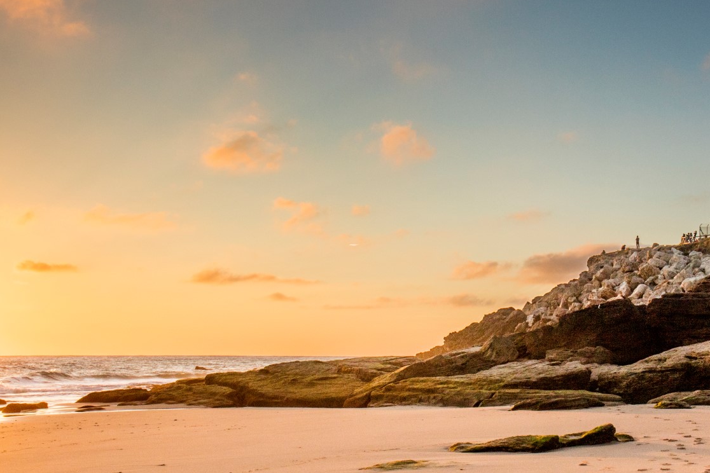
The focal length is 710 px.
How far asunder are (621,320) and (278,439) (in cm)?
1157

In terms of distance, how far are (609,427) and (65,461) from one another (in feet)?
25.3

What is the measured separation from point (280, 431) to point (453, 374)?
8.56 m

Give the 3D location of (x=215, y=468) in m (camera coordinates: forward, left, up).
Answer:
(9.67, 1.66, -3.01)

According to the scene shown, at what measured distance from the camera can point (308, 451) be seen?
10866 millimetres

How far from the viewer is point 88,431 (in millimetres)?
15499

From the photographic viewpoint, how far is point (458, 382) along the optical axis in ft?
60.1

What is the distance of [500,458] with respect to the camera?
344 inches

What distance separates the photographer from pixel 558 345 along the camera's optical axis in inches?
826

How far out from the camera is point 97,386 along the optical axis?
36936mm

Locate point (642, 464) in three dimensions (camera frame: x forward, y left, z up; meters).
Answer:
(7.57, -3.29, -2.64)

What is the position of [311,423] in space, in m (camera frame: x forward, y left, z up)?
(15.48, 0.78, -3.99)

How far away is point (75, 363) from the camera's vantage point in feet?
265

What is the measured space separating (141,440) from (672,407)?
10.1 m

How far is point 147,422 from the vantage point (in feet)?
56.6

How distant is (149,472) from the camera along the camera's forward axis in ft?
31.9

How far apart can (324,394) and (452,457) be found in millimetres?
13147

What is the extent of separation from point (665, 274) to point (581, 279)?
931cm
